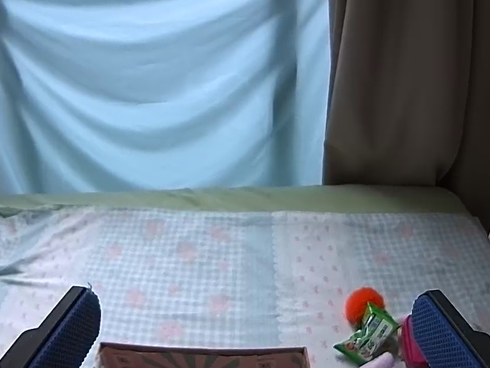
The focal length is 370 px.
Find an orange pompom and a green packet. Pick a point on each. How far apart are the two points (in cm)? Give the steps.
Orange pompom: pixel (363, 296), depth ~ 62.5 cm
Green packet: pixel (379, 326), depth ~ 57.4 cm
Gap in the image plane ~ 4.4 cm
Depth gap = 62.5 - 57.4 = 5.1 cm
Distance = sqrt(gap in the image plane**2 + depth gap**2) = sqrt(4.4**2 + 5.1**2) = 6.7 cm
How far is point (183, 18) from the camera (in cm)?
96.4
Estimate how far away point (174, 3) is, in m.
0.939
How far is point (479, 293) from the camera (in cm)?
66.0
